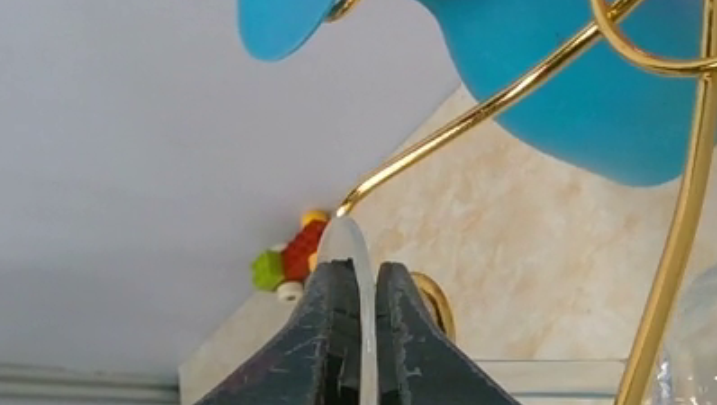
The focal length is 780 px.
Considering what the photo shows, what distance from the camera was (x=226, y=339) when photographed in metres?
0.961

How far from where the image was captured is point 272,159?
28.88 inches

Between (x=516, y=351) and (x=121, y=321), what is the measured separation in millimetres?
523

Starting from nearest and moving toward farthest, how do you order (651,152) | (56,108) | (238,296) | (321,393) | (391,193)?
(321,393) < (651,152) < (56,108) < (391,193) < (238,296)

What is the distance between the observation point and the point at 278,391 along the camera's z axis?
8.7 cm

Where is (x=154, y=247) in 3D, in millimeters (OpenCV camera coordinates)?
(-211, 46, 817)

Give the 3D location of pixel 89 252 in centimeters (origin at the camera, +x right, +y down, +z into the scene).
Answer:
(-27.2, 5.1, 80.3)

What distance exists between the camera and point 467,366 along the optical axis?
95 millimetres

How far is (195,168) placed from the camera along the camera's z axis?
72.4cm

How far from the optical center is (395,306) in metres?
0.118

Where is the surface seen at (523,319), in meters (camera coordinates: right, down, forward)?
(0.122, 0.086, 0.575)

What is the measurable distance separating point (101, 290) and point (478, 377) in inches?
32.56

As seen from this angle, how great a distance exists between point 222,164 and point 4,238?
0.224 metres

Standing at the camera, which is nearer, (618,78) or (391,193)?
(618,78)

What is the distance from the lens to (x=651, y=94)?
10.23 inches

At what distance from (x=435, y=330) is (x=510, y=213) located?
0.511 m

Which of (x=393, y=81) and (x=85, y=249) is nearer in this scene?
(x=393, y=81)

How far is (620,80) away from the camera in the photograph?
25.3cm

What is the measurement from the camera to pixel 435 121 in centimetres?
70.8

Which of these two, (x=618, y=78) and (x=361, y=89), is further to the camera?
(x=361, y=89)

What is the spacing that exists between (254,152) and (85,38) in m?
0.192

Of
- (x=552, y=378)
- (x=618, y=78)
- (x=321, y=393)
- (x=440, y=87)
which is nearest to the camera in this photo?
(x=321, y=393)

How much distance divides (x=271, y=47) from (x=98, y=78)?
43.9cm
